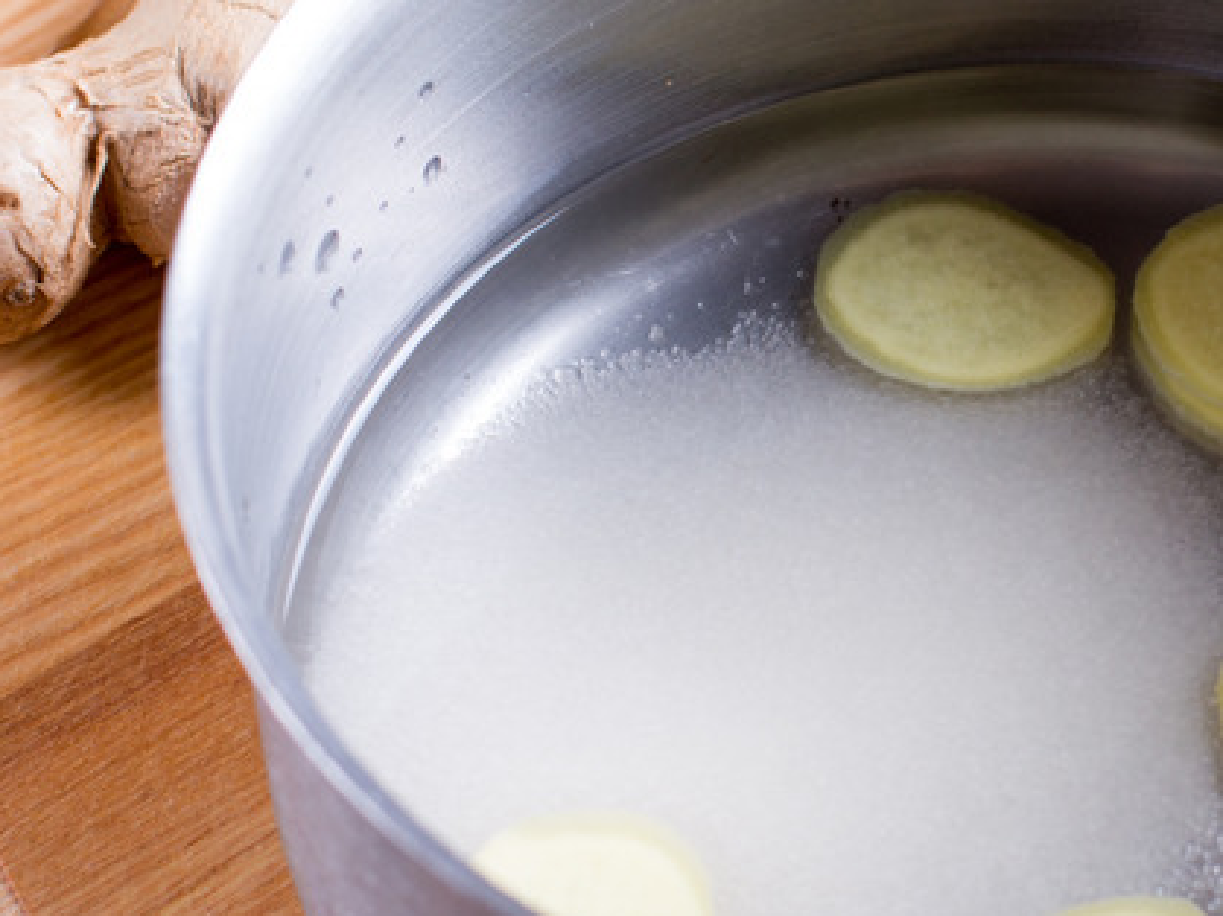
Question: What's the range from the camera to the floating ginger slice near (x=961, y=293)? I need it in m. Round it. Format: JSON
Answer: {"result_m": 0.34}

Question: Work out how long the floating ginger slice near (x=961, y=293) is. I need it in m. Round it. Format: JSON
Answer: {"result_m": 0.03}

